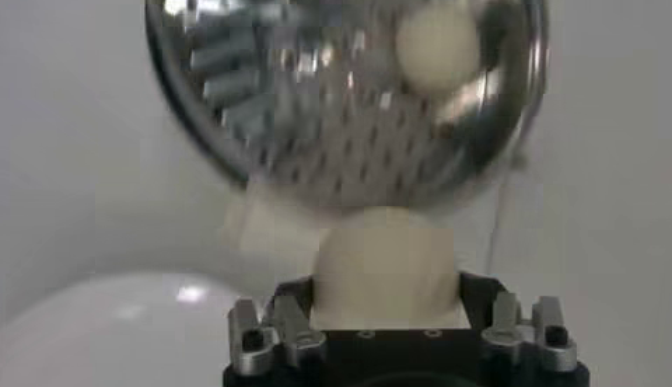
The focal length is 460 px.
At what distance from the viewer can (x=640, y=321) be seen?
21.74 inches

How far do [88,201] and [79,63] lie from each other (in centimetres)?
12.7

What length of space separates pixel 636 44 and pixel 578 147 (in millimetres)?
189

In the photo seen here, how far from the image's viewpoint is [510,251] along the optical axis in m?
0.558

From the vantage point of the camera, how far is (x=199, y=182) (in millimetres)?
468

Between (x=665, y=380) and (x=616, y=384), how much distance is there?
0.069 meters

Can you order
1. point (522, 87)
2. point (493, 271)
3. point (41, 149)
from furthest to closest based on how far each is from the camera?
point (493, 271), point (41, 149), point (522, 87)

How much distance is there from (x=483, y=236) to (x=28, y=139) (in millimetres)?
497

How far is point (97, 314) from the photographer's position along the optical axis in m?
0.426

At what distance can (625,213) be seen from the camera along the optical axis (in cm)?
58.2

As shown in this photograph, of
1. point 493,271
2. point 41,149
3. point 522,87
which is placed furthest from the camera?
point 493,271

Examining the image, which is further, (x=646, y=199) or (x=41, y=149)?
(x=646, y=199)

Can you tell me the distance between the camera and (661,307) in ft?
1.851

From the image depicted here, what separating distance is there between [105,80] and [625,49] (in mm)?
640

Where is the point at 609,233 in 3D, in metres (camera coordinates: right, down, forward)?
(0.354, 0.052, 0.571)

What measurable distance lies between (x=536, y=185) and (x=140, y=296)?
1.526 feet

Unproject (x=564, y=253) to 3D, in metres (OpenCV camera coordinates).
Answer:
(0.288, 0.075, 0.562)

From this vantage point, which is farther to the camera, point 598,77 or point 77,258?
point 598,77

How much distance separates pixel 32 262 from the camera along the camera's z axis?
1.377 ft

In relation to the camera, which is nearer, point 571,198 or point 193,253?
point 193,253

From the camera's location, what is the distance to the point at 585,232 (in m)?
0.571

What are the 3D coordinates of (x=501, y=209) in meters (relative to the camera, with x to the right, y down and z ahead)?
(0.212, 0.020, 0.576)

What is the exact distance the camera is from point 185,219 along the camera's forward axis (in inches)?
18.22
